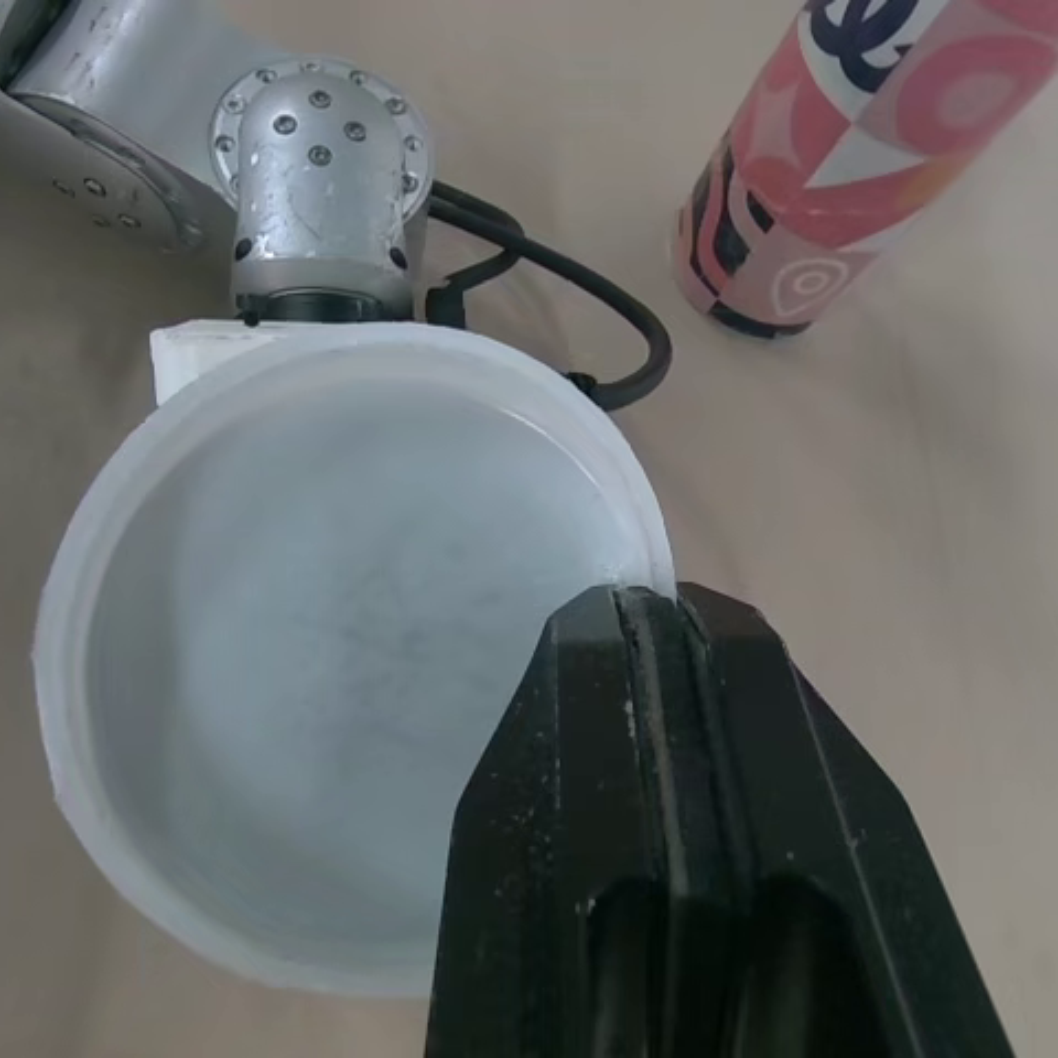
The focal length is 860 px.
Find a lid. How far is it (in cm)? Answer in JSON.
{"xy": [349, 662], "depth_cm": 10.0}
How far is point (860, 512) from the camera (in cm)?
29.2
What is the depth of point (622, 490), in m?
0.10
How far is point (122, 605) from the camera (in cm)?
8.4
